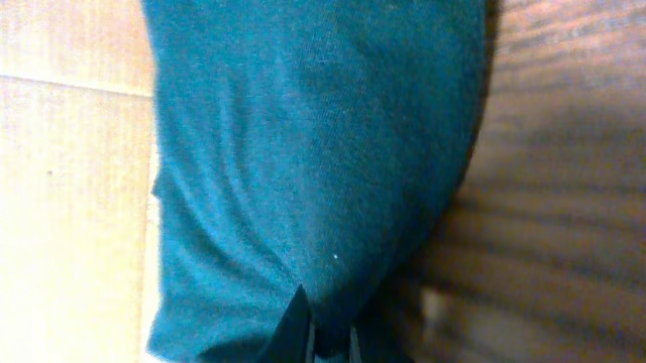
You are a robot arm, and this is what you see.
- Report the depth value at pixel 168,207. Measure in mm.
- 162 mm.
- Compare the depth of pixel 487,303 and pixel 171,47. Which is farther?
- Pixel 171,47.
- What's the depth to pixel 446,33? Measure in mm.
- 83 mm.
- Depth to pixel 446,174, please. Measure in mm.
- 84 mm.
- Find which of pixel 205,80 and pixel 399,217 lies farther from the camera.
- Pixel 205,80.
